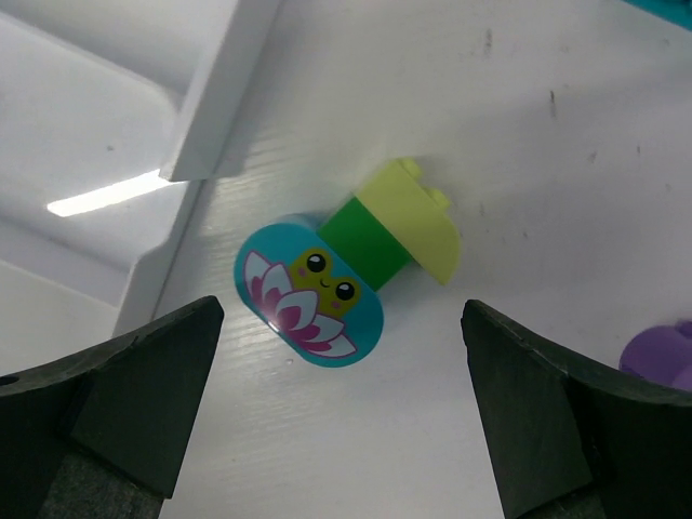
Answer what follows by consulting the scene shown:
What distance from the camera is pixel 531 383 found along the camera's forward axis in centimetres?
9.1

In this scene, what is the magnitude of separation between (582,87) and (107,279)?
217 millimetres

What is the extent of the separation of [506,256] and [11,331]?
22.4cm

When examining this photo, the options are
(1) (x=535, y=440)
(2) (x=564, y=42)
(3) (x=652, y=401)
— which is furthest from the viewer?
(2) (x=564, y=42)

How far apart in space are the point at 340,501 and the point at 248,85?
7.92 inches

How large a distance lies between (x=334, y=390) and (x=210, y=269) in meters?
0.080

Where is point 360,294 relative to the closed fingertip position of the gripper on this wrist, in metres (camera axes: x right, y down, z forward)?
(0.008, -0.004, 0.011)

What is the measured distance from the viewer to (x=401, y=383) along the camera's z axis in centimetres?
20.1

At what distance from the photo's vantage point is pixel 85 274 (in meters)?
0.183

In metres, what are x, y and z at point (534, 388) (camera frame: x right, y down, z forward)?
(0.038, 0.028, 0.090)

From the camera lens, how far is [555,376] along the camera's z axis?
0.082 meters

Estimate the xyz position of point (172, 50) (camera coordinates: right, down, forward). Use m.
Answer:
(-0.072, -0.081, 0.166)

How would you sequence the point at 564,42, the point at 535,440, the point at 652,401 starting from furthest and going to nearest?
the point at 564,42 → the point at 535,440 → the point at 652,401

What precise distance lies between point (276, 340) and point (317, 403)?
0.123 ft

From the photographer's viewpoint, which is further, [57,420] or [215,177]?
[215,177]

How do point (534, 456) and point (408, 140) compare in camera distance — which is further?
point (408, 140)

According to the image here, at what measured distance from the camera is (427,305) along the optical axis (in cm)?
19.3

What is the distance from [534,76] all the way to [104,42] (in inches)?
6.77

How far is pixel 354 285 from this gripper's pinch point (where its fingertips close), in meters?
0.014

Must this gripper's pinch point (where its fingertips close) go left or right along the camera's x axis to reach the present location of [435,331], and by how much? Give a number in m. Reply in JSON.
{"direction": "right", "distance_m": 0.042}

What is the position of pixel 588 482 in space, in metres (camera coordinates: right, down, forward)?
(0.039, 0.037, 0.069)

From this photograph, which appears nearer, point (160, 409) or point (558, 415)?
point (558, 415)

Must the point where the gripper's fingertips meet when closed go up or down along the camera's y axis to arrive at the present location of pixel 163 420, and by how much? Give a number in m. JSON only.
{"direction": "down", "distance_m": 0.024}

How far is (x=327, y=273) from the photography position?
0.158 meters

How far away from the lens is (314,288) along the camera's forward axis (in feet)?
0.521

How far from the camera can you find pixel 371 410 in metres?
0.203

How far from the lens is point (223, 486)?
0.211 metres
